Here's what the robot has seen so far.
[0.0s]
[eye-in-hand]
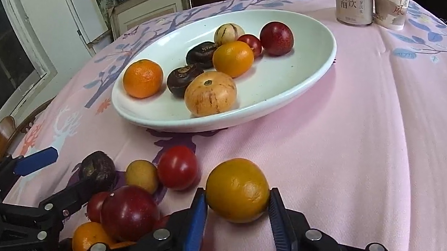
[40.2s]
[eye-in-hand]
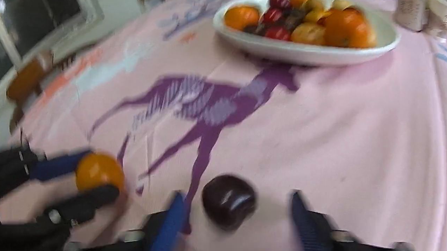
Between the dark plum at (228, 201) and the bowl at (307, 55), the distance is 0.145 m.
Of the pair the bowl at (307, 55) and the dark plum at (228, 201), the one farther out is the bowl.
